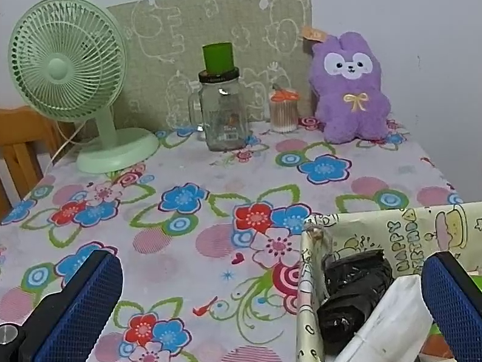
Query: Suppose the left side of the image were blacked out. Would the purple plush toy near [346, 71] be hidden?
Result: no
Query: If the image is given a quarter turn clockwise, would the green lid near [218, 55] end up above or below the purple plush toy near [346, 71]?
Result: above
